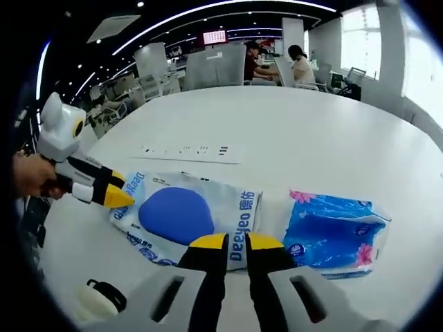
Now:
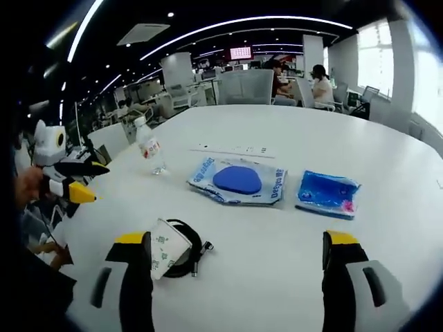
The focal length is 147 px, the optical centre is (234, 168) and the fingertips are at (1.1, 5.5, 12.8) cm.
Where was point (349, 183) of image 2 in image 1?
[375, 221]
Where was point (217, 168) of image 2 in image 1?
[146, 192]
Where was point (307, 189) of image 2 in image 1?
[298, 241]
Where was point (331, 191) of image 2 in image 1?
[341, 233]
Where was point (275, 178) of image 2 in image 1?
[239, 213]
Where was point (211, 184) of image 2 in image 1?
[136, 223]
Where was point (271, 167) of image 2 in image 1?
[232, 187]
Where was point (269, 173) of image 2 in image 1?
[228, 202]
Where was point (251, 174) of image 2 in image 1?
[196, 204]
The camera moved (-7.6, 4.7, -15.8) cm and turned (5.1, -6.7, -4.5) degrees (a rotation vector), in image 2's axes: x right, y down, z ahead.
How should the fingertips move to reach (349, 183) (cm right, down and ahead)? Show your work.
Same point in image 1: (375, 221)
Lens distortion: too large to triangulate
Depth ~ 23.1 cm
Right of the camera ~ 23.6 cm
Down from the camera ~ 3.2 cm
From the fingertips = (right, down, depth) - fingertips = (23.6, 3.2, 23.1) - (1.1, 5.5, 12.8) = (22.5, -2.3, 10.3) cm
Between the fingers? no
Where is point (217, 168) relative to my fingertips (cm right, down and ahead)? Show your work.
Same point in image 1: (146, 192)
Lens distortion: too large to triangulate
Depth ~ 37.7 cm
Right of the camera ~ -4.5 cm
Down from the camera ~ 0.1 cm
From the fingertips = (right, down, depth) - fingertips = (-4.5, 0.1, 37.7) - (1.1, 5.5, 12.8) = (-5.6, -5.4, 24.9) cm
Between the fingers? no
